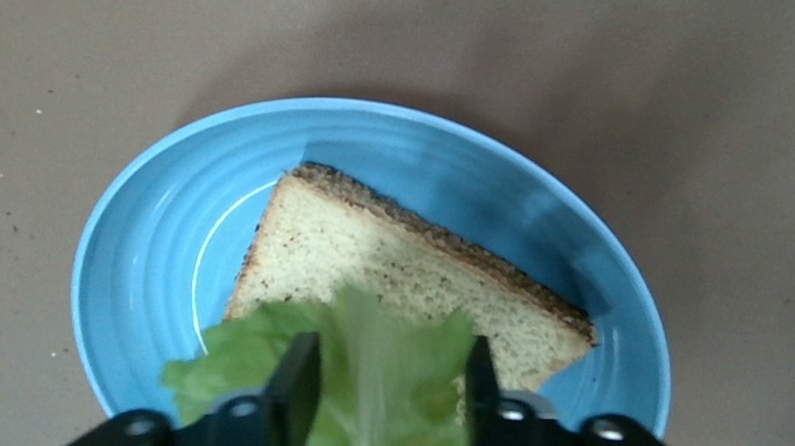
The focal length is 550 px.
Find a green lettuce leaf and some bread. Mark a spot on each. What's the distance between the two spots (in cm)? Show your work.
Green lettuce leaf: pixel (387, 441), depth ~ 15.7 cm
Bread: pixel (328, 232), depth ~ 17.1 cm
Difference across the image ~ 6.2 cm
Depth difference = 17.1 - 15.7 = 1.4 cm
Straight-line distance = sqrt(difference across the image**2 + depth difference**2) = sqrt(6.2**2 + 1.4**2) = 6.4 cm
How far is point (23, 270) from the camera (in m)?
0.22
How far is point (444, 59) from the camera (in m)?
0.16
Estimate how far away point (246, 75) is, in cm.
17.3
